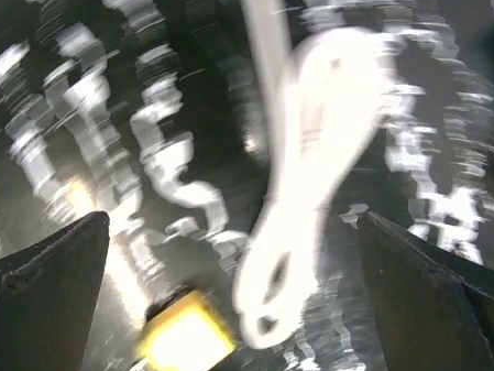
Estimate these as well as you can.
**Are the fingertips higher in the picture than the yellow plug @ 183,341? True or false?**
true

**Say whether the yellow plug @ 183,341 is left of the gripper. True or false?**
true

